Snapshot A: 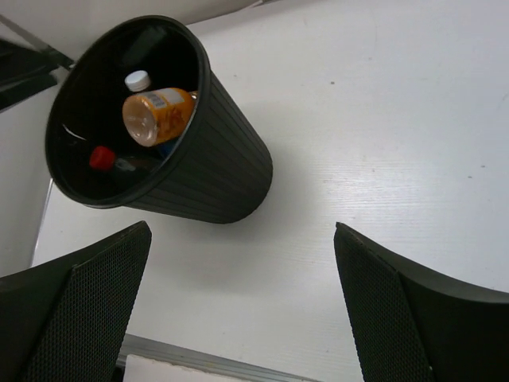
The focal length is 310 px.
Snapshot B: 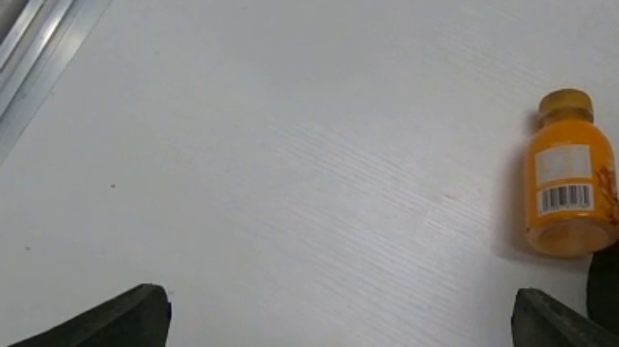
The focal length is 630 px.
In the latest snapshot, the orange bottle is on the right.
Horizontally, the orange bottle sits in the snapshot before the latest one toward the left.
